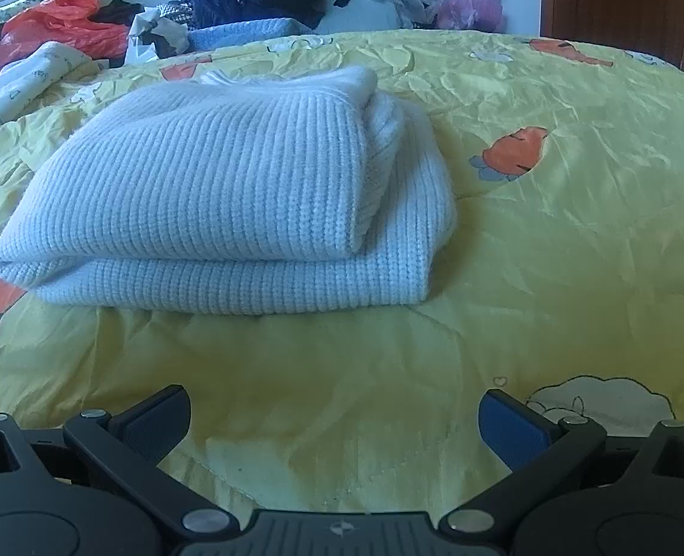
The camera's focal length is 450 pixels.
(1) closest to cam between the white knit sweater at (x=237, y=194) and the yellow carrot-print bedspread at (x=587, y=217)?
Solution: The white knit sweater is in front.
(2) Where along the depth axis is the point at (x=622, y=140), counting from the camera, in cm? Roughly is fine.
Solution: The depth is 31 centimetres.
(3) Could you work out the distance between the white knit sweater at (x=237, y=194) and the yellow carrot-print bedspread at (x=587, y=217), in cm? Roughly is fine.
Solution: roughly 20 centimetres
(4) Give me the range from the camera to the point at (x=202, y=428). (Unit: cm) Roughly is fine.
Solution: Approximately 16 centimetres.
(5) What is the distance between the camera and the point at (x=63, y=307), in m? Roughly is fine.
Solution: The camera is 0.22 metres from the point at (x=63, y=307).
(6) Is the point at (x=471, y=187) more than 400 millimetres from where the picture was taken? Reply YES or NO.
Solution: NO
